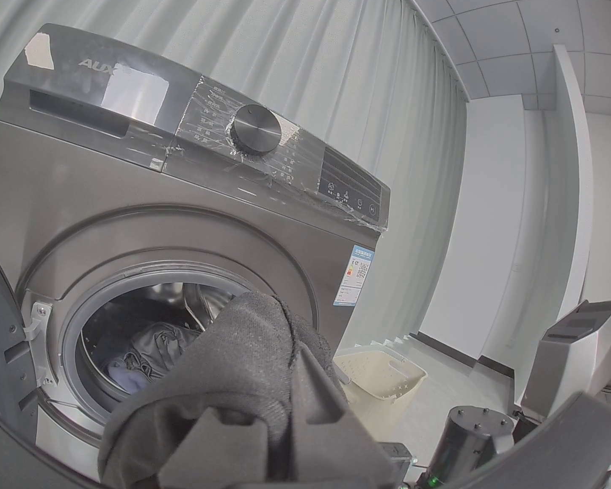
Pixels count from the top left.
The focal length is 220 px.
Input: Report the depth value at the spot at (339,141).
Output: Depth: 0.989m.
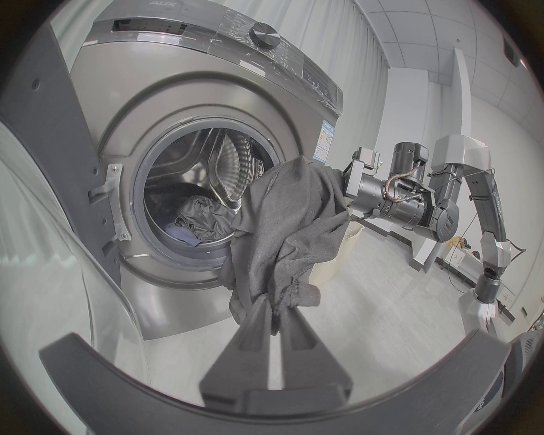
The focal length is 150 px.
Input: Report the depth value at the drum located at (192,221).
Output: Depth: 0.406m.
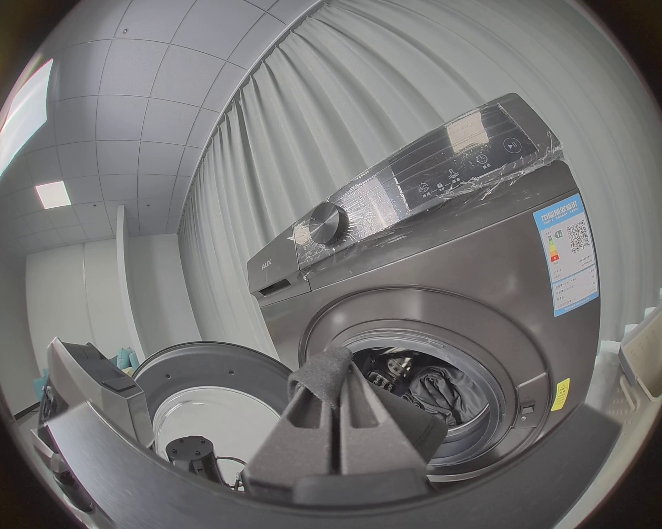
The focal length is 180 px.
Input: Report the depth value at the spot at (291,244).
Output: Depth: 0.316m.
